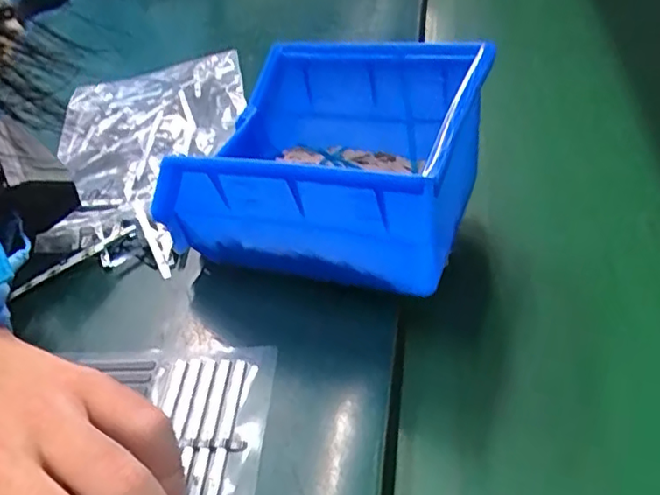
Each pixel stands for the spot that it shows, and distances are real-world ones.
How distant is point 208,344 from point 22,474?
10.3 centimetres

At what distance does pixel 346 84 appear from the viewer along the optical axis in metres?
0.311

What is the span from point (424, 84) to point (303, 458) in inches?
7.20

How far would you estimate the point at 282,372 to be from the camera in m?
0.254

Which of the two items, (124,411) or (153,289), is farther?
(153,289)

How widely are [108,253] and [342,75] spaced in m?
0.154

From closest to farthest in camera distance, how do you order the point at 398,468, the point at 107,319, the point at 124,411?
the point at 124,411, the point at 398,468, the point at 107,319

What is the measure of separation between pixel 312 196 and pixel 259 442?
0.321 feet

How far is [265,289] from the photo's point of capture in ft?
0.970

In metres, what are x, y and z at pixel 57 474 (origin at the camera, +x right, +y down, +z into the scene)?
(-0.081, 0.068, 0.180)

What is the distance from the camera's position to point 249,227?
0.276 meters

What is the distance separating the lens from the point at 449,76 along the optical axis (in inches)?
11.27

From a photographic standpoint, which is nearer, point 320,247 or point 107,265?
point 320,247

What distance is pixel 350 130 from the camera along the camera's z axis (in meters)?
0.323

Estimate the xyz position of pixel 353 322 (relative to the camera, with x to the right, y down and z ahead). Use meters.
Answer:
(0.010, 0.034, 0.272)

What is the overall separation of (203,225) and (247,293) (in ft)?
0.131

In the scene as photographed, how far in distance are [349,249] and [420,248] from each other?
1.27 inches

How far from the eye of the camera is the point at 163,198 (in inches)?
10.81

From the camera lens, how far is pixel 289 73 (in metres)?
0.325

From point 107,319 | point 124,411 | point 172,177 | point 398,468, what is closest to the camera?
point 124,411

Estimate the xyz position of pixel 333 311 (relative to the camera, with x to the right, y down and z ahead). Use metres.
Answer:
(0.002, 0.030, 0.279)

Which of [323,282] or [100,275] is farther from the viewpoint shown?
[100,275]

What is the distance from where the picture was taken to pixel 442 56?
0.934 feet
